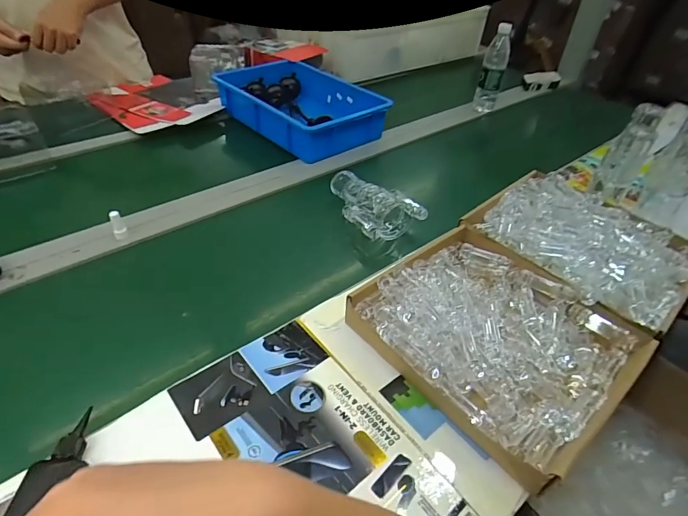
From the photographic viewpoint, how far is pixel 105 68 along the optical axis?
115.8 cm

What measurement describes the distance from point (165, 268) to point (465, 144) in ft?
2.761

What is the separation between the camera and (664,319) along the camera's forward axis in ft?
1.834

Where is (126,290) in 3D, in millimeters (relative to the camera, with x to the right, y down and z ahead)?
(-450, 67, 849)

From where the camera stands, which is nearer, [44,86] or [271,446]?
[271,446]

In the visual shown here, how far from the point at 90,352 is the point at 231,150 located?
60.1 cm

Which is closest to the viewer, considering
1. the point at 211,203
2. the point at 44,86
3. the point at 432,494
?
the point at 432,494

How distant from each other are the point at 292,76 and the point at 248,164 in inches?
12.18

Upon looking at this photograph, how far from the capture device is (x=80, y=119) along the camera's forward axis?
1.032 meters

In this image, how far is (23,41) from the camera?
939mm

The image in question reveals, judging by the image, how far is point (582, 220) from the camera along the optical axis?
27.24 inches

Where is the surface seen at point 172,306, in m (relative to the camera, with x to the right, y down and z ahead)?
(-0.375, 0.105, 0.896)

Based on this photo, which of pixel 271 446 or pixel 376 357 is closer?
pixel 271 446

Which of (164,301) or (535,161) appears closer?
(164,301)

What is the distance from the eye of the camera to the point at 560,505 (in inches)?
23.00

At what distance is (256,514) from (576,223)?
689 mm

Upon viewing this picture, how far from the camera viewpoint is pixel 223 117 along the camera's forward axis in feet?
3.663

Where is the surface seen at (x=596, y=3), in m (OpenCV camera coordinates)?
(0.889, -0.895, 1.444)

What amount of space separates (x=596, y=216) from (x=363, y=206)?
1.428ft

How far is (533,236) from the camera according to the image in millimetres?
640

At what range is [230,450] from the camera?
436 millimetres

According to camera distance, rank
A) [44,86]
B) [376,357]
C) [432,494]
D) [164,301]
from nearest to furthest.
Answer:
[432,494], [376,357], [164,301], [44,86]

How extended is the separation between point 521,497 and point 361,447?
17.1 centimetres
